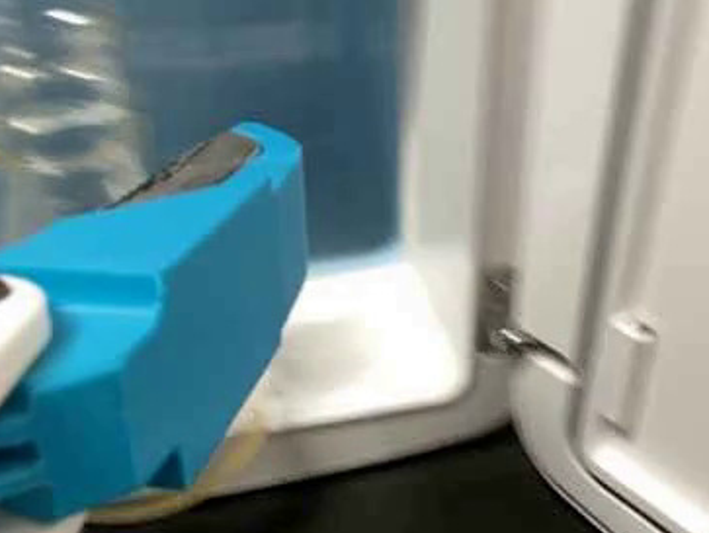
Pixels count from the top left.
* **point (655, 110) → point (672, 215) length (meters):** 0.026
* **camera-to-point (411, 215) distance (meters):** 0.324
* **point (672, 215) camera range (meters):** 0.200
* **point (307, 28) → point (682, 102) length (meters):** 0.249
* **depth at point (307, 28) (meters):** 0.406
